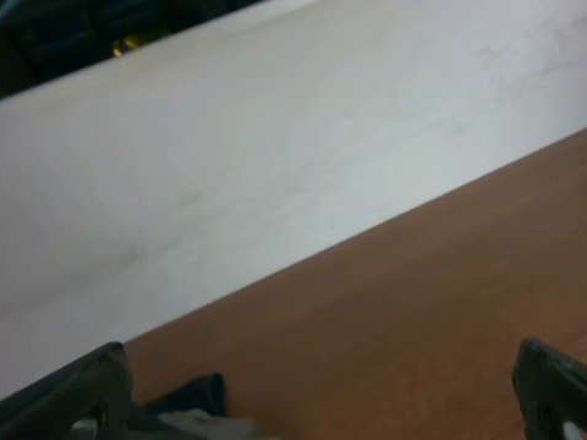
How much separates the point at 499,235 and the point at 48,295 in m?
0.650

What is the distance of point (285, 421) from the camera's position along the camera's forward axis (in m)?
0.380

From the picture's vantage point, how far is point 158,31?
56.4 centimetres

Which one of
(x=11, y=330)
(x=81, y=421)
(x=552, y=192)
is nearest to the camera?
(x=81, y=421)

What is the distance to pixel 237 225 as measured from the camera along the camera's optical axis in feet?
2.082

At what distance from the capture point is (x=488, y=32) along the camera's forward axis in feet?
2.011

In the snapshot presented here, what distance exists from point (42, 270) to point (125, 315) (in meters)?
0.133

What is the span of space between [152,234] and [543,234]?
54.3 centimetres

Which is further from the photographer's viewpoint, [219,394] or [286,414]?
[219,394]

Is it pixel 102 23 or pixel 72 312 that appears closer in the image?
pixel 102 23

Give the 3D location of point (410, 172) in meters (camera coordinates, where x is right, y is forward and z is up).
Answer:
(0.199, 0.661, 0.080)

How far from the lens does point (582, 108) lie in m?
0.685

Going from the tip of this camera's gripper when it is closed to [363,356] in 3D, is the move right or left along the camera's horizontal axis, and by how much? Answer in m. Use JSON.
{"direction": "right", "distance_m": 0.068}

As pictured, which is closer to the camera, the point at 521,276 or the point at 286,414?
the point at 286,414

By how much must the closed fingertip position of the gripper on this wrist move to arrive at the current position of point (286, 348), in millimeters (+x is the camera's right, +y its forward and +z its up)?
(-14, 380, -120)

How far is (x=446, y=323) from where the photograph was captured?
1.330 ft

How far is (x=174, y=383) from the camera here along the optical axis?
1.645ft

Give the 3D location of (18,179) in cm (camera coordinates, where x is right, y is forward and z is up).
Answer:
(-36.9, 56.3, 5.5)

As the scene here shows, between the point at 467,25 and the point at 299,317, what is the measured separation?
20.40 inches

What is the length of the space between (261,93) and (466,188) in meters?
0.376

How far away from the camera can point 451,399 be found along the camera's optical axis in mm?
326

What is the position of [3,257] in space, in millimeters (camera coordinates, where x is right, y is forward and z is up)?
(-406, 588, -53)

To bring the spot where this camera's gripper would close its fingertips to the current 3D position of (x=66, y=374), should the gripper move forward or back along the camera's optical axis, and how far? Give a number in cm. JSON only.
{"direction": "back", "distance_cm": 1.7}

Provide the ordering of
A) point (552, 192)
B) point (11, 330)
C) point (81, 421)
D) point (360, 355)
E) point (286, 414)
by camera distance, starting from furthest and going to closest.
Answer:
point (11, 330) → point (552, 192) → point (360, 355) → point (286, 414) → point (81, 421)

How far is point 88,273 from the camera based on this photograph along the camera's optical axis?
24.24 inches

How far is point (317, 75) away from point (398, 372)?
42.5 centimetres

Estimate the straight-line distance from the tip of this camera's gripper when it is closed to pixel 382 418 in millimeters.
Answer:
288
